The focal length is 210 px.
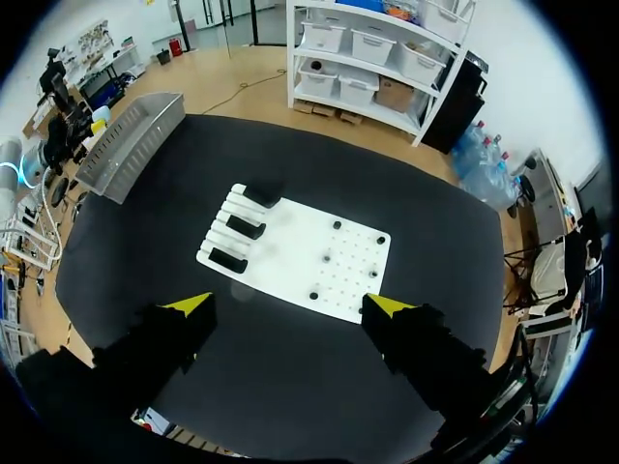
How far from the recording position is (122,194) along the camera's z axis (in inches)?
13.42

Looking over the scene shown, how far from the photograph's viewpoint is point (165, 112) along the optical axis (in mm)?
379

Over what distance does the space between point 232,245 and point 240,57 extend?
318.4cm

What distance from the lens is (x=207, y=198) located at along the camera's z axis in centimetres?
35.7

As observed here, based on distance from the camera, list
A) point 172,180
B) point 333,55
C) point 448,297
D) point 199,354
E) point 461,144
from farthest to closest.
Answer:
1. point 461,144
2. point 333,55
3. point 172,180
4. point 448,297
5. point 199,354

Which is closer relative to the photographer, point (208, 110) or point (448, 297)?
point (448, 297)

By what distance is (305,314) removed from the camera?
28.4cm

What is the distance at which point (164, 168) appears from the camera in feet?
1.266

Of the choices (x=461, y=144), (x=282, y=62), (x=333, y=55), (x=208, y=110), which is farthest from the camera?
(x=282, y=62)

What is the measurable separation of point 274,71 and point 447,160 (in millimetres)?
2124

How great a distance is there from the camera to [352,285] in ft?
0.973

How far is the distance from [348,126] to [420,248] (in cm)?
148.1

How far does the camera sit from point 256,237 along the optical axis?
298 millimetres

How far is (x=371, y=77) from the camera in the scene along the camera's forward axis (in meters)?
1.209

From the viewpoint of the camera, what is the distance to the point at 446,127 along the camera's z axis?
3.981ft

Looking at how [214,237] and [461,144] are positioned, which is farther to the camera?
[461,144]

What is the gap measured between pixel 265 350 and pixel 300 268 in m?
0.139

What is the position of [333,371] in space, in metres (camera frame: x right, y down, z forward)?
(0.054, 0.221, 0.248)

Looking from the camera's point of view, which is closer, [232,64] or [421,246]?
[421,246]

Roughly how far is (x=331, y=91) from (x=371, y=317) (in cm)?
169.8

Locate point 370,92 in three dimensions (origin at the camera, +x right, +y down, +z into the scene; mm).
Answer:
(543, -984, 1203)

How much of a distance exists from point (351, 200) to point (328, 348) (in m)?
0.254

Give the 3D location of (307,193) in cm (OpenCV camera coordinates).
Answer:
(1.8, -5.7, 36.4)
